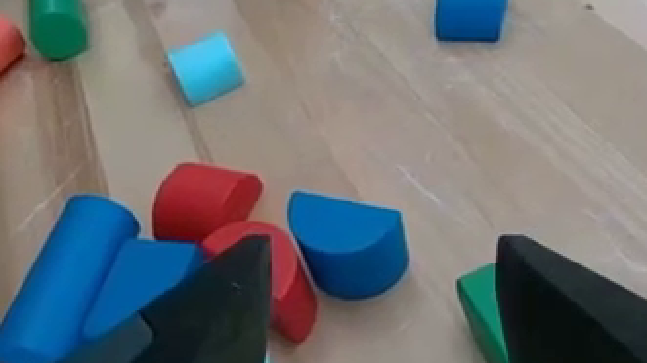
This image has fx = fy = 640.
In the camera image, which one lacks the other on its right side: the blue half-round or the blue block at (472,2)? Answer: the blue block
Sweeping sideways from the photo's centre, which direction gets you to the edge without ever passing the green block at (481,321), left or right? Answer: left
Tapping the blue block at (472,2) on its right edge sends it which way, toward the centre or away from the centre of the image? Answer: toward the centre
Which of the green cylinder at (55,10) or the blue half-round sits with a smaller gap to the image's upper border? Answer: the green cylinder
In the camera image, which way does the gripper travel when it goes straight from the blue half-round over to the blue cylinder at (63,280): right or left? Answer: left
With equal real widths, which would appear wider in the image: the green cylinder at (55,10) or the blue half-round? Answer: the blue half-round
